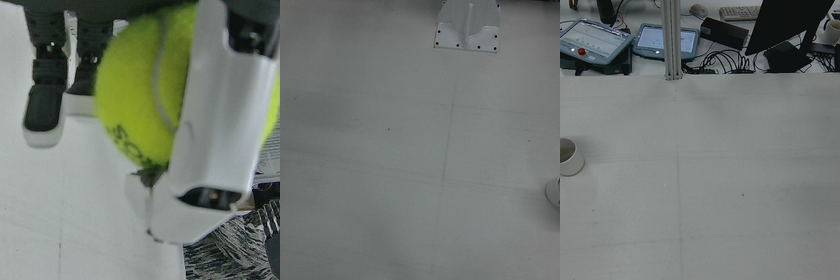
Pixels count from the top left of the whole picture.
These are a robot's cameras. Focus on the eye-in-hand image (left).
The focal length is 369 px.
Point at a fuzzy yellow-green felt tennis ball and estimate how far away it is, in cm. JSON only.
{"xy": [163, 89], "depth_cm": 10.2}
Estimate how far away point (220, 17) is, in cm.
8.4
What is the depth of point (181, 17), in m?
0.10
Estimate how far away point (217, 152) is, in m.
0.09
